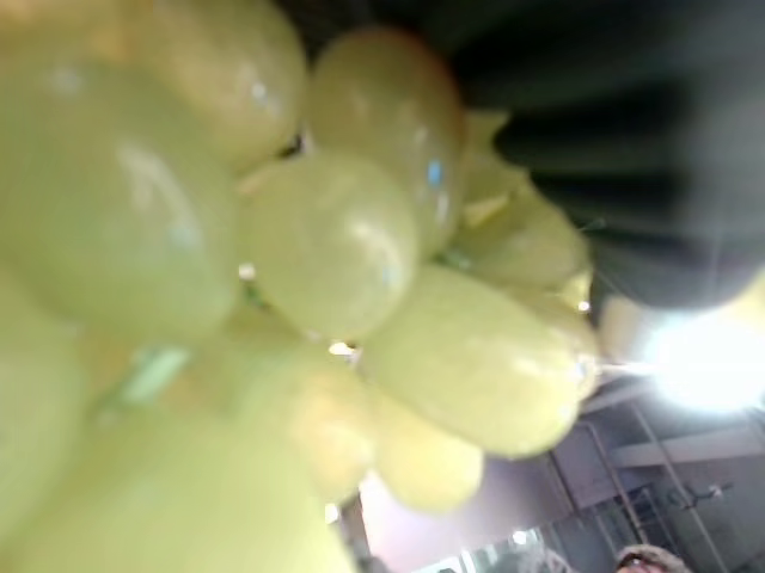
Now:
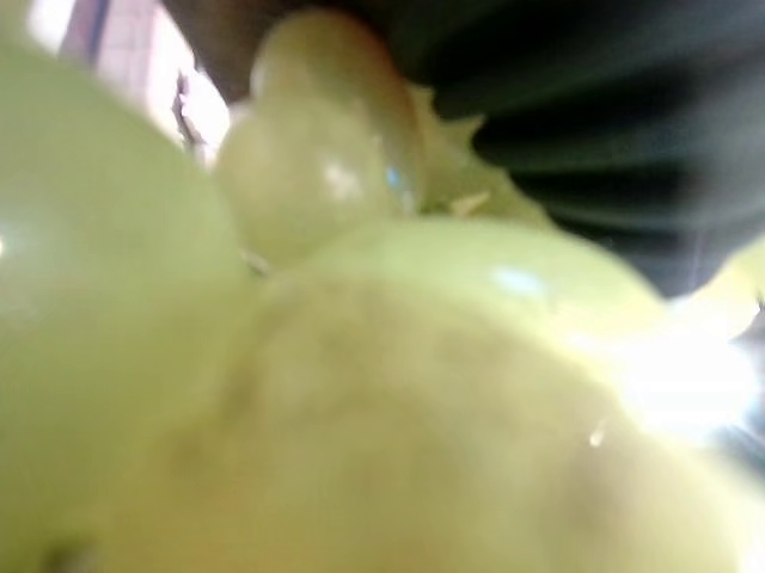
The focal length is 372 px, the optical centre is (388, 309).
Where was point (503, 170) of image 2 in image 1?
on the gripper
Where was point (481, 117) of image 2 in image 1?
on the gripper
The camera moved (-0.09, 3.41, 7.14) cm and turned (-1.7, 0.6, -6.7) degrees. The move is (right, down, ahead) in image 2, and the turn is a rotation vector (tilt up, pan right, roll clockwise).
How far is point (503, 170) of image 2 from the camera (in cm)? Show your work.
In image 1: it moves with the camera, so can't triangulate
Depth ~ 6.2 cm
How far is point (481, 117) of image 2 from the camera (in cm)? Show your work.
In image 1: it moves with the camera, so can't triangulate
Depth ~ 5.4 cm
